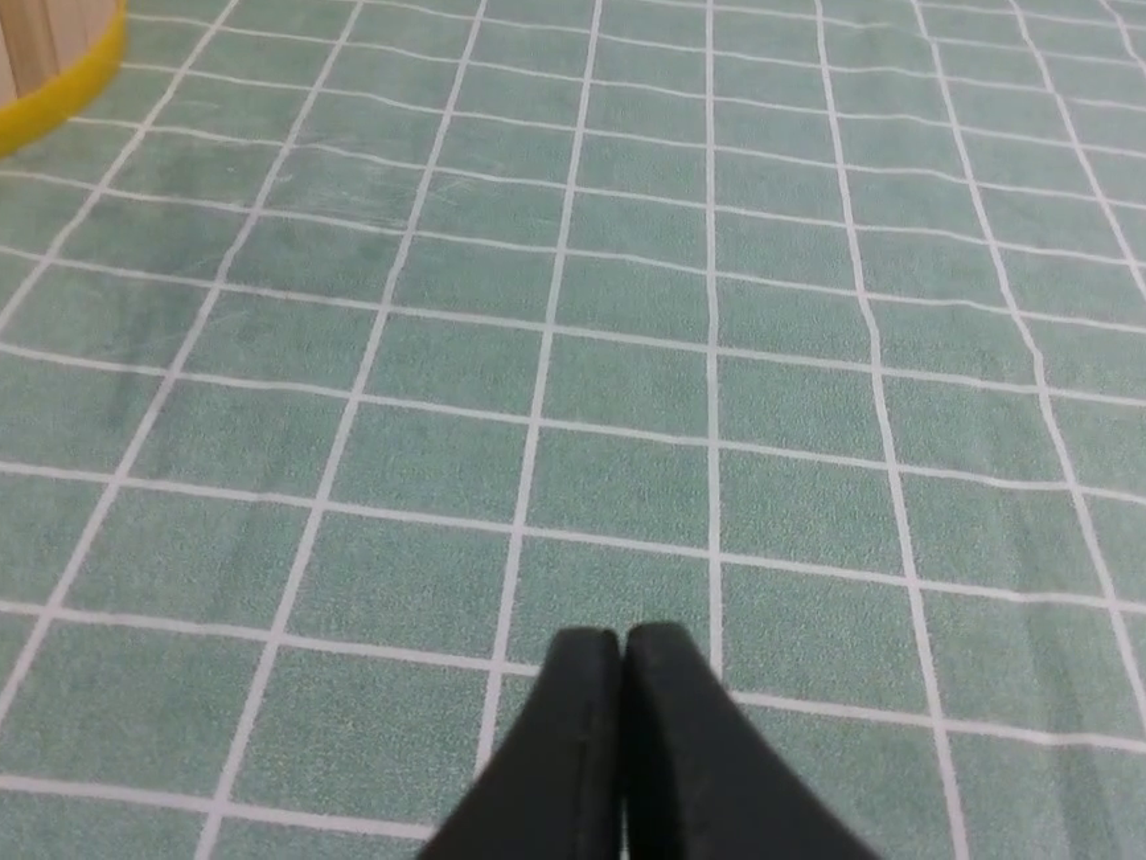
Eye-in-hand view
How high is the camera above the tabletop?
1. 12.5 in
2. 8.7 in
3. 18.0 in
2. 8.7 in
